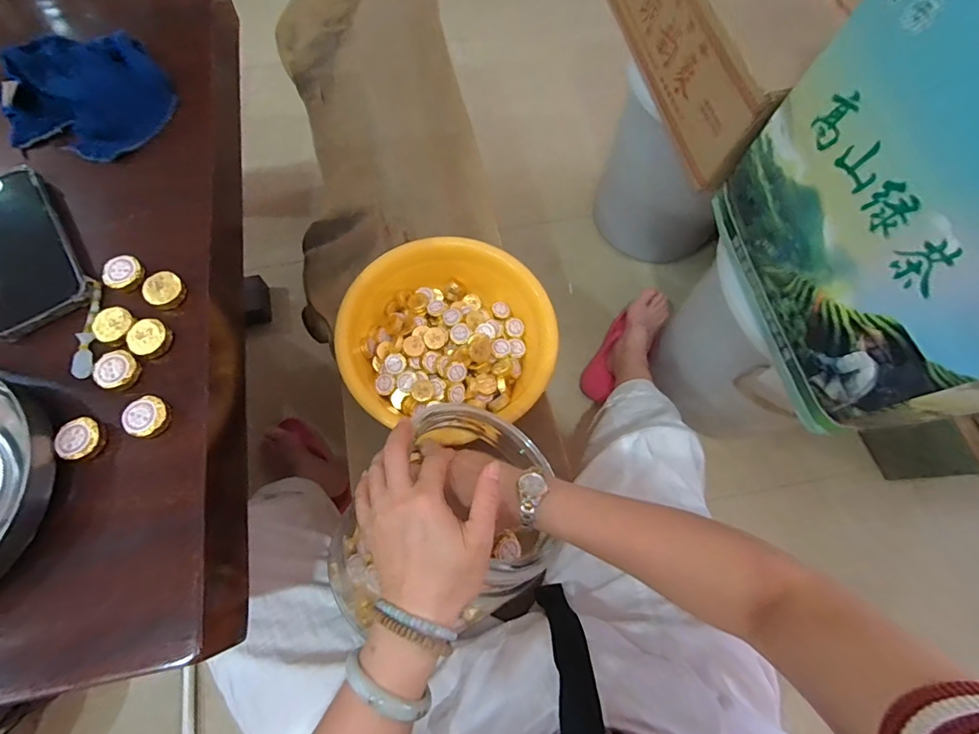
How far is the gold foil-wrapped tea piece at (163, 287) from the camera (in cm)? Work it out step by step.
Edges: (140, 289), (187, 289)
Physical size ≈ 4.0 cm
Apparent size = 187 - 140 = 47 px
Focal length ≈ 460 px
Distance = focal length × physical size / apparent size = 460 × 4.0 / 47 = 39.1 cm
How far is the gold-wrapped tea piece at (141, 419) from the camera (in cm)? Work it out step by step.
Edges: (120, 416), (169, 416)
Physical size ≈ 3.7 cm
Apparent size = 169 - 120 = 49 px
Distance = focal length × physical size / apparent size = 460 × 3.7 / 49 = 34.7 cm
